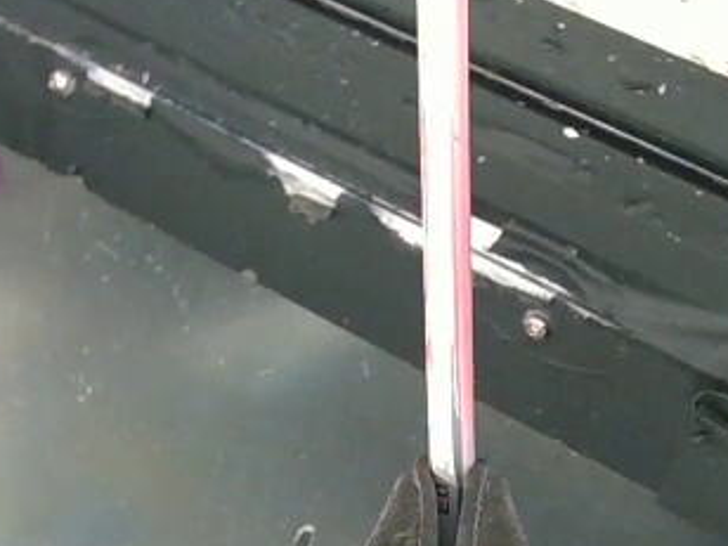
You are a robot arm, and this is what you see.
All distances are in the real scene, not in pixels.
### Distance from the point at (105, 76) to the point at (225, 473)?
20.2cm

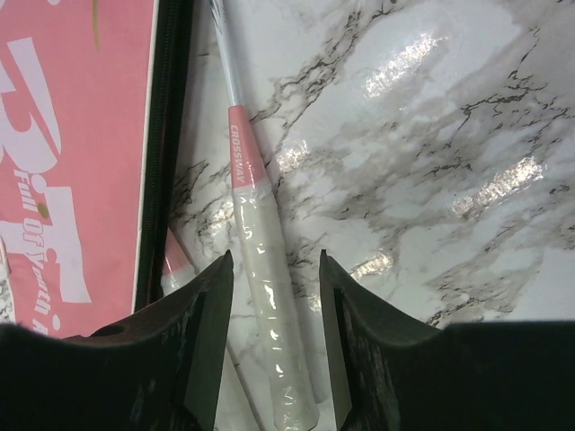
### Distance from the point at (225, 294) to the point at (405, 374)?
9.2cm

